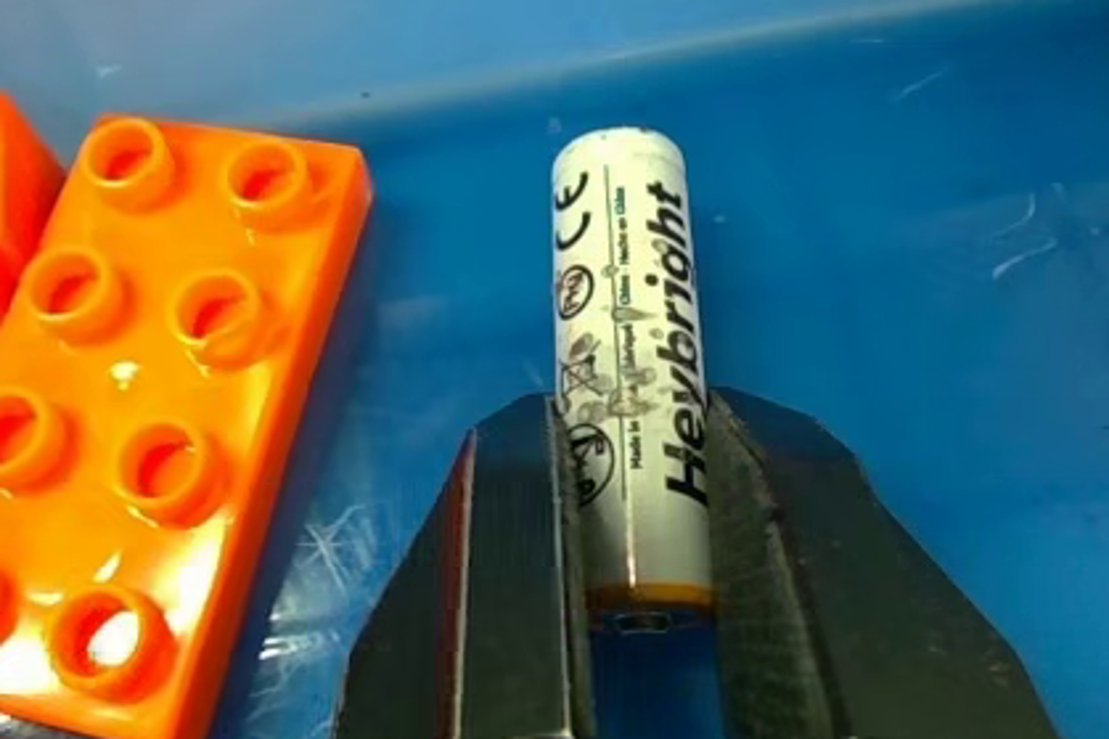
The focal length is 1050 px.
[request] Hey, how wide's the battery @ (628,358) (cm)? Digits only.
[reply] 1.4
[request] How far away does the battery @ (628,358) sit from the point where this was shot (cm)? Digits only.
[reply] 9.7
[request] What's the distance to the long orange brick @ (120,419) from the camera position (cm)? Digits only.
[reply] 9.8
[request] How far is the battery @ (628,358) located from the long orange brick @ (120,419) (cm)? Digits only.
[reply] 4.8
